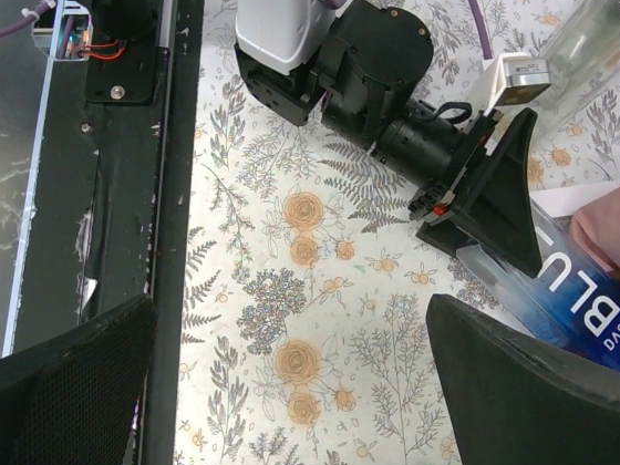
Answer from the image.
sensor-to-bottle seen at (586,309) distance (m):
0.373
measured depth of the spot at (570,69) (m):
0.524
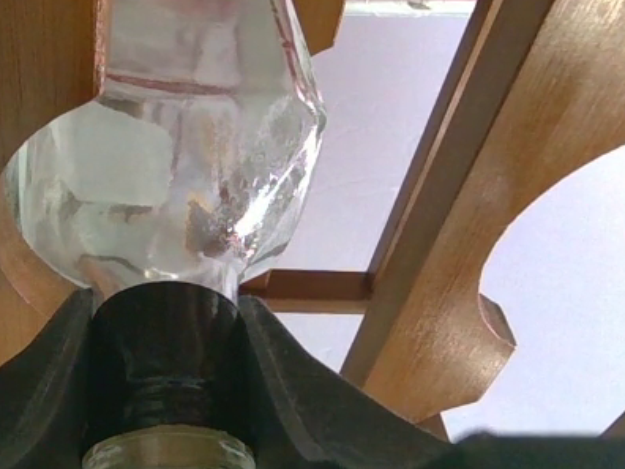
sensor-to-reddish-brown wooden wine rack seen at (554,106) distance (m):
0.138
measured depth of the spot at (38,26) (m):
0.106
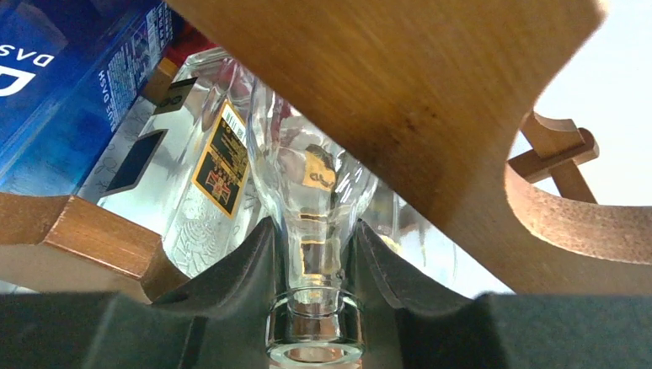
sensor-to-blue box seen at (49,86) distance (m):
0.154
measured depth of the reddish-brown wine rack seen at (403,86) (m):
0.047
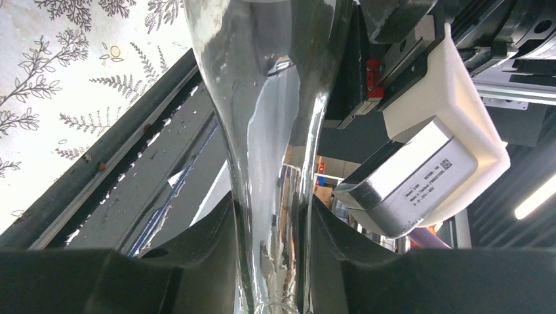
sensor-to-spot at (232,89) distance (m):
0.103
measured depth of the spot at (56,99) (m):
0.155
